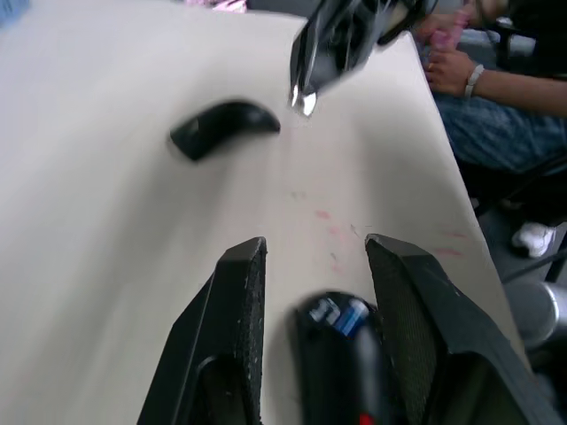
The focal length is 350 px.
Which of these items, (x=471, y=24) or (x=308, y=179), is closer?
(x=308, y=179)

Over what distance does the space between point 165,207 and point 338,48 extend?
0.178 meters

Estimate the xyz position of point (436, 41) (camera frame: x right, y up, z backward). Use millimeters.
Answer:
(369, 424, -852)

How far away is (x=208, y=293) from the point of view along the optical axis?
0.231 feet

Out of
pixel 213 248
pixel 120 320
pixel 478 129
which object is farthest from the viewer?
pixel 478 129

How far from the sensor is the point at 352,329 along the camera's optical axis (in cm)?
18.5

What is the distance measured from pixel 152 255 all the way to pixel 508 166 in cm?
94.2

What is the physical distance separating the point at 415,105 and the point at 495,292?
0.819 ft

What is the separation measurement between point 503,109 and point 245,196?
0.823 meters

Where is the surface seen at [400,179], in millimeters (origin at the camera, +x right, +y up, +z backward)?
(103, 30, -317)

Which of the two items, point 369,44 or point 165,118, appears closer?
point 369,44

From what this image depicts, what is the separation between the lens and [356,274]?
0.783 feet

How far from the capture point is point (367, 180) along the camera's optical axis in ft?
1.019

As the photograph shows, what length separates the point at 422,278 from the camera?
0.231 ft

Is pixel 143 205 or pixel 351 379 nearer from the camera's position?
pixel 351 379

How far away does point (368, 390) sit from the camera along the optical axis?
168mm

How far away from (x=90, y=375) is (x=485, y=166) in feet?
3.328

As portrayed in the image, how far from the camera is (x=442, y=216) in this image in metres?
0.290

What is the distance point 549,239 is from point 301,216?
45.99 inches

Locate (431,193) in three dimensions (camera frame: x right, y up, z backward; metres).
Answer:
(0.128, 0.017, -0.308)

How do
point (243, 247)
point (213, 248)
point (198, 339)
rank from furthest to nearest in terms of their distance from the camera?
1. point (213, 248)
2. point (243, 247)
3. point (198, 339)

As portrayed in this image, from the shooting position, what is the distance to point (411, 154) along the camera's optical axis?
1.131 feet

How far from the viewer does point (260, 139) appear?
1.103ft
